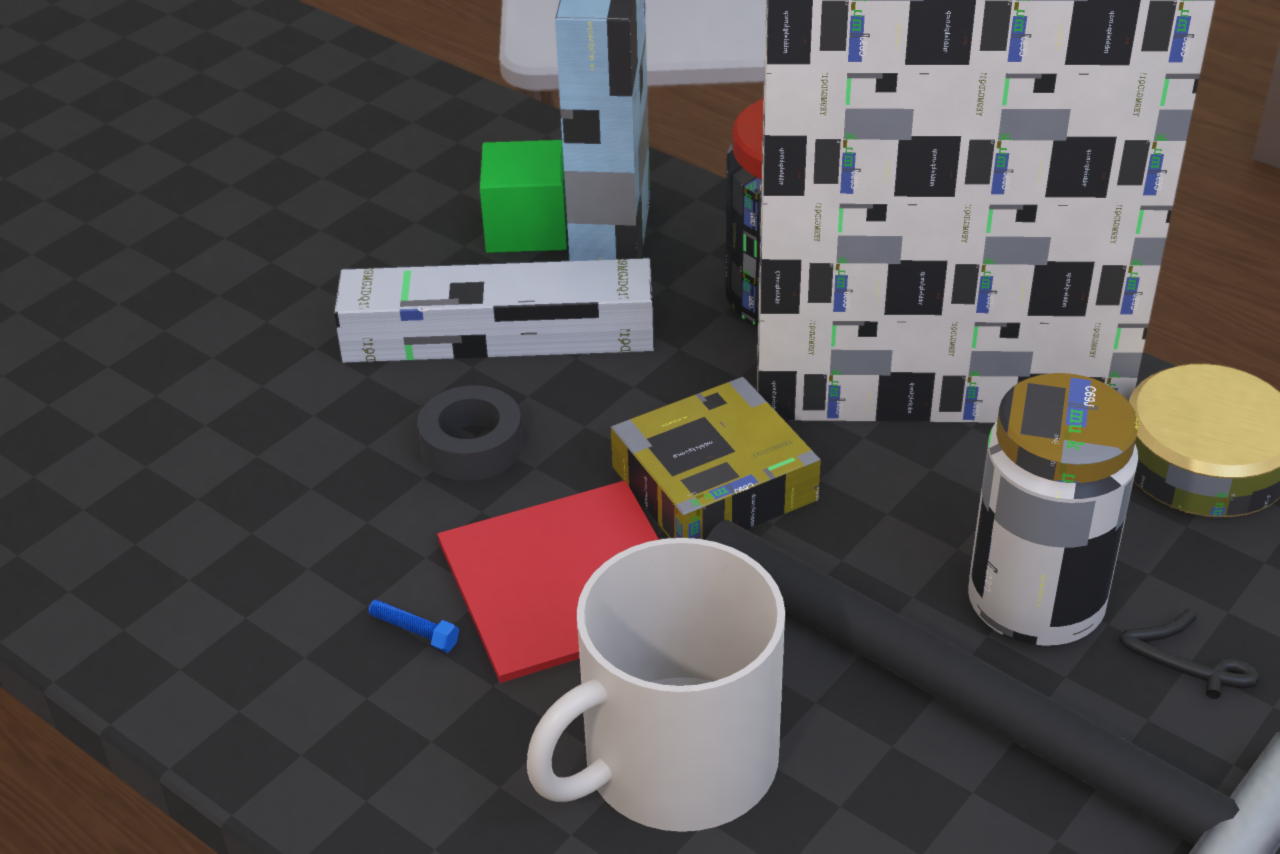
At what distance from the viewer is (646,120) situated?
42.16 inches

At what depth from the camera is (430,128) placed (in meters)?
1.19

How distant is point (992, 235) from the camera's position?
87.7 centimetres

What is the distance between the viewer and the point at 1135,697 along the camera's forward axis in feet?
2.68

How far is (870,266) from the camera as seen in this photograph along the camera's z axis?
89.3 centimetres

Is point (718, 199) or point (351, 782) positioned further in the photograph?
point (718, 199)

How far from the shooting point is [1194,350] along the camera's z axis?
7.641 ft

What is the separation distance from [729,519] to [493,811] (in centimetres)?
19.5

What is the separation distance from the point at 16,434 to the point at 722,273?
1.323ft

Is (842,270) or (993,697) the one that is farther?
(842,270)

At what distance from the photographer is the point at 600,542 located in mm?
890

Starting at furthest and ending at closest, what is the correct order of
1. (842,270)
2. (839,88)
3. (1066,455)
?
(842,270) > (839,88) > (1066,455)

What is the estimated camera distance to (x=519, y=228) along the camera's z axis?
107.0cm

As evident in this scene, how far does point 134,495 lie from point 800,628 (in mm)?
349

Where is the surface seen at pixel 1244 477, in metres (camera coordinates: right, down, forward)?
(0.292, 0.024, 0.877)

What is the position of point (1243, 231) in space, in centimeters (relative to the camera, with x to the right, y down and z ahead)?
(83.8, -27.2, 252.1)

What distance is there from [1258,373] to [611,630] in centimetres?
171.1
